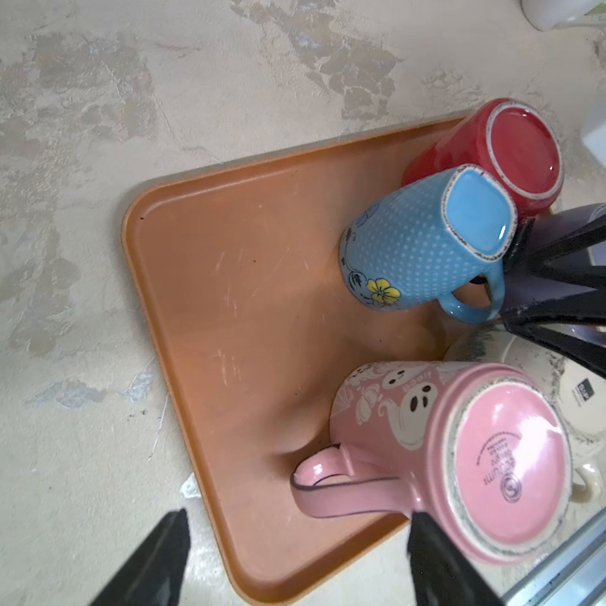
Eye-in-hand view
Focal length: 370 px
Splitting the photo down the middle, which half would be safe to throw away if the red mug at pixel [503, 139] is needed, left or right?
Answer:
Left.
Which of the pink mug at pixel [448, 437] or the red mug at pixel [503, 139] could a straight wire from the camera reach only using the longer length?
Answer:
The red mug.
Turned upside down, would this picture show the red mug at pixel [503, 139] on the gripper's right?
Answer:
No.
